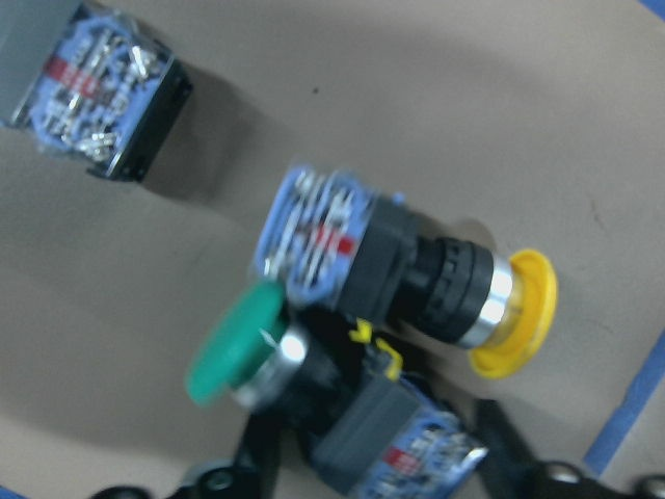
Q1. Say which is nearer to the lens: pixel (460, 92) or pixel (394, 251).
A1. pixel (394, 251)

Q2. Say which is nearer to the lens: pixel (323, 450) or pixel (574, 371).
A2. pixel (323, 450)

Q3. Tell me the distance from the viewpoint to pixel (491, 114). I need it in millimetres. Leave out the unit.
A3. 151

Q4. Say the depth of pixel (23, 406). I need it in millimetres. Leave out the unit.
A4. 142

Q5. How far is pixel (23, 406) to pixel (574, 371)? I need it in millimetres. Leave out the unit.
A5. 175

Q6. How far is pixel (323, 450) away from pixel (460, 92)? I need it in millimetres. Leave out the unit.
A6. 111

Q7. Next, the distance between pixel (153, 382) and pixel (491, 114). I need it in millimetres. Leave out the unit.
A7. 133

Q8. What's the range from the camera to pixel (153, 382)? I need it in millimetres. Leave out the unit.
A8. 146

